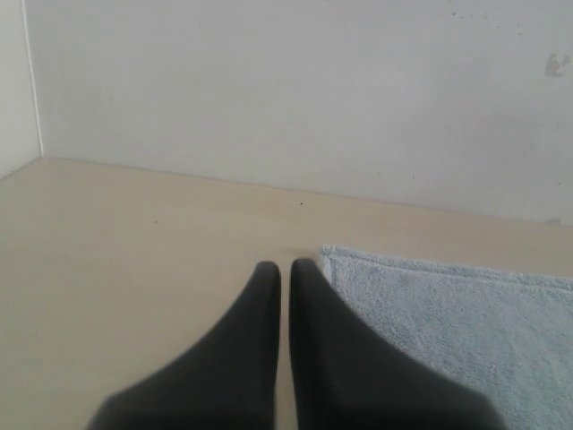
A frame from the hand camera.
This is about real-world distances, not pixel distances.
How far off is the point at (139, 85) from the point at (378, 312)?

447 millimeters.

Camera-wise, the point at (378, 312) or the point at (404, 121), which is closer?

The point at (378, 312).

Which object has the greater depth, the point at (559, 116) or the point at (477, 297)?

The point at (559, 116).

